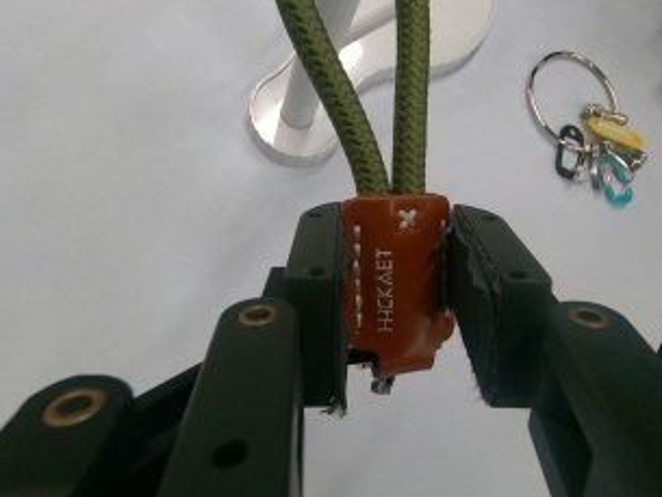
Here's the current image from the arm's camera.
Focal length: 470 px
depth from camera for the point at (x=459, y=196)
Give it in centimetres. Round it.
About 32 cm
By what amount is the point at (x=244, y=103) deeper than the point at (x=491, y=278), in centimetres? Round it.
About 22 cm
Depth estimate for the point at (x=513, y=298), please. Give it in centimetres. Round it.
About 7 cm
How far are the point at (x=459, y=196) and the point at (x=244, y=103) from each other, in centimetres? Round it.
About 15 cm
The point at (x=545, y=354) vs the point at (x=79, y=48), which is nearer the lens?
The point at (x=545, y=354)
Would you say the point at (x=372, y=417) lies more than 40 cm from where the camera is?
No
